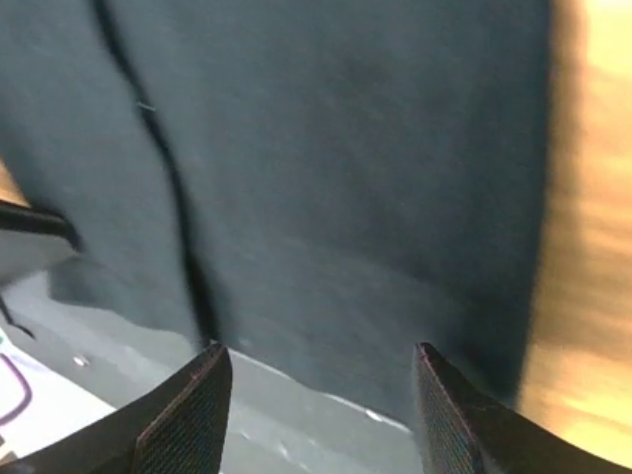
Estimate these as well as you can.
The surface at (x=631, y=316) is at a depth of 4.9 in.
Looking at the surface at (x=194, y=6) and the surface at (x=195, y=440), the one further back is the surface at (x=194, y=6).
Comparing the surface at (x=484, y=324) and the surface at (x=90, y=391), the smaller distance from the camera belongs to the surface at (x=484, y=324).
